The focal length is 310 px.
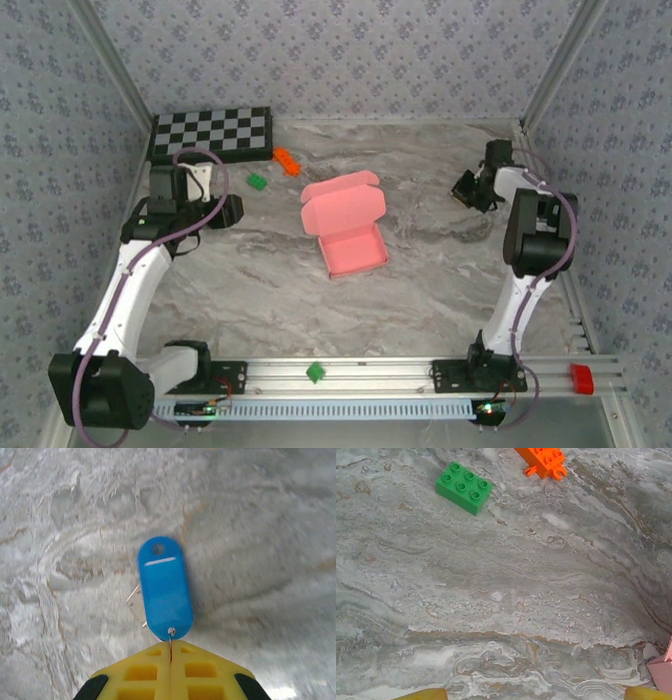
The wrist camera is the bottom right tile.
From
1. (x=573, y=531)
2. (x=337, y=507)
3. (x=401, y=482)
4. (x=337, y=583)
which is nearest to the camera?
(x=337, y=583)

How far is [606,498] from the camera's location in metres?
0.377

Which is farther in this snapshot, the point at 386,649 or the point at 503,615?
the point at 503,615

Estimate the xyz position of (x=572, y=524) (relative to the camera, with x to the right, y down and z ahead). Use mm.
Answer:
(80, -57, 353)

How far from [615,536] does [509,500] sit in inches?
5.26

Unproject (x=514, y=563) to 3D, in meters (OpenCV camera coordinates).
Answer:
(0.011, -0.011, 0.321)

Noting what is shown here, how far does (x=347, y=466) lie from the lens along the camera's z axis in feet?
1.045

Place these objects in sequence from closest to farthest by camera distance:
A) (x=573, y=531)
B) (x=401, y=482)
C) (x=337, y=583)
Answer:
(x=337, y=583) < (x=401, y=482) < (x=573, y=531)

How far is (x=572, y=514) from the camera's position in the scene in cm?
35.8

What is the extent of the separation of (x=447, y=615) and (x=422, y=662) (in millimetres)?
46

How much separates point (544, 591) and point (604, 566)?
8.1 centimetres

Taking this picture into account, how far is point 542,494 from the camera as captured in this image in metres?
0.358

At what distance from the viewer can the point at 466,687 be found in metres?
0.271

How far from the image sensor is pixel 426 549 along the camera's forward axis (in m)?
0.307

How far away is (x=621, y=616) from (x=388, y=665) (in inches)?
9.37

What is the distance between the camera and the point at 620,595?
0.335 metres

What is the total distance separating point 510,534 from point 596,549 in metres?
0.102

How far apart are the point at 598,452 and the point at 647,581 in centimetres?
18.2

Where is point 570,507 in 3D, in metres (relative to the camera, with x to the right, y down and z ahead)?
(0.080, -0.078, 0.361)

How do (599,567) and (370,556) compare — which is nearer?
(370,556)

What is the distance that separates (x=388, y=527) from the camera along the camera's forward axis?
12.05 inches

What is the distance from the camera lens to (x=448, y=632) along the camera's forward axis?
0.284m

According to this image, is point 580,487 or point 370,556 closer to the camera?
point 370,556
